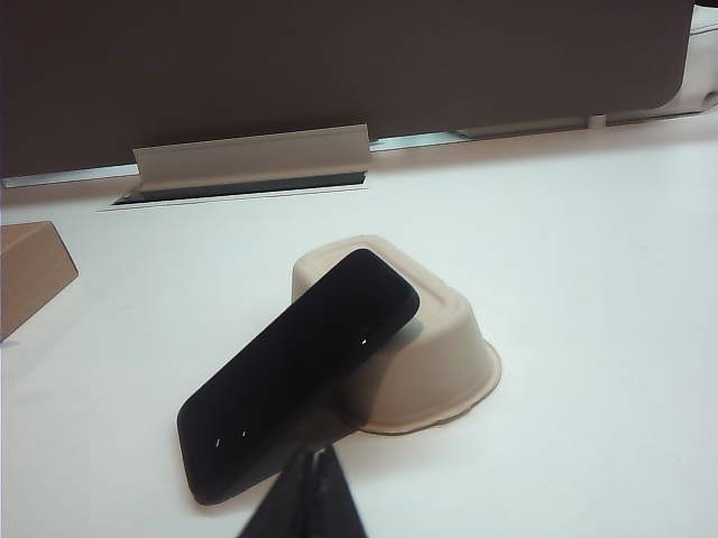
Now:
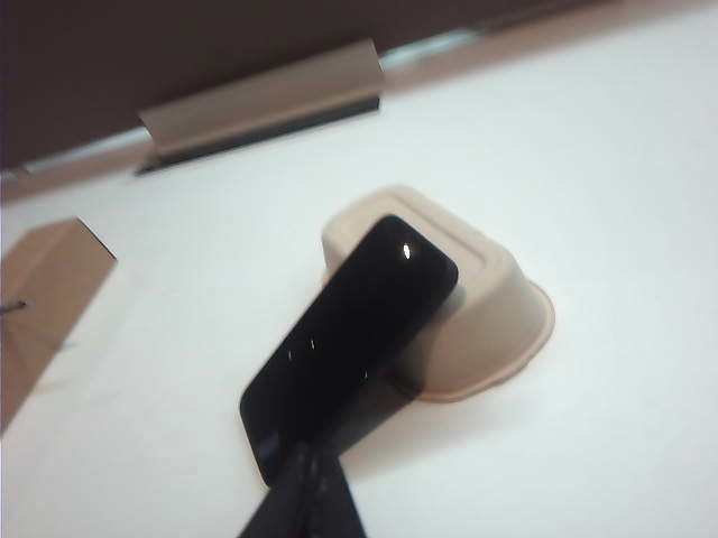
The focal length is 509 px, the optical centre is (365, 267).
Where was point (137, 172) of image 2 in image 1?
[115, 203]
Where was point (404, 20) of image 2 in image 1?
[397, 114]
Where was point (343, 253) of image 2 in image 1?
[311, 282]
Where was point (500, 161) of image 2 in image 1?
[467, 239]
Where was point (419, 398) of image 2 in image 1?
[362, 429]
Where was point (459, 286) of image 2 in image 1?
[417, 320]
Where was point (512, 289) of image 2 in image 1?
[466, 332]
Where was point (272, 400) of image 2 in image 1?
[214, 410]
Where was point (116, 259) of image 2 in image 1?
[77, 272]
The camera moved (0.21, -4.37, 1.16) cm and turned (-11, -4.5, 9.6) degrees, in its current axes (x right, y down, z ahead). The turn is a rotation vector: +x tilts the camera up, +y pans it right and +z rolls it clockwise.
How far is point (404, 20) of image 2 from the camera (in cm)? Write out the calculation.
In image 1: (397, 114)
Lens distortion: small
Corrected for the turn = (397, 114) rotated by (11, 4.5, -9.6) degrees = (405, -9)
Parallax in y = -9 - 20 = -29 px
Pixels from centre = -9 - 267 = -276 px
Depth = (focal length · move down - pixels from centre · move ahead) / parallax = (509 · (-4.37) - (-276) · 1.16) / (-29) = (-2224.33 - (-320.16)) / (-29) = -1904.17 / (-29) = 65.7 cm
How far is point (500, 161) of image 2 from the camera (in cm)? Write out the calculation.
In image 1: (467, 239)
Lens distortion: small
Corrected for the turn = (467, 239) rotated by (11, 4.5, -9.6) degrees = (498, 116)
Parallax in y = 116 - 161 = -45 px
Pixels from centre = 116 - 267 = -151 px
Depth = (focal length · move down - pixels from centre · move ahead) / parallax = (509 · (-4.37) - (-151) · 1.16) / (-45) = (-2224.33 - (-175.16)) / (-45) = -2049.17 / (-45) = 45.5 cm
